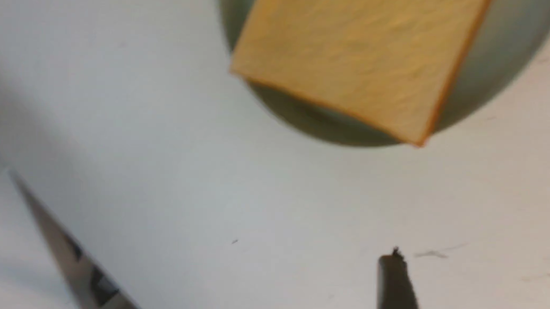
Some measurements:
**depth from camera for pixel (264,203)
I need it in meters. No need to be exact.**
0.32

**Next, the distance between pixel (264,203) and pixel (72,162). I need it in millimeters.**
171

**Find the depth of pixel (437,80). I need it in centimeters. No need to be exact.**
22

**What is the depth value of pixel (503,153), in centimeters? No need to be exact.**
25

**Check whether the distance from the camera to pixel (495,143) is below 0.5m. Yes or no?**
yes

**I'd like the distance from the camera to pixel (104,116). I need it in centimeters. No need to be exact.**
37

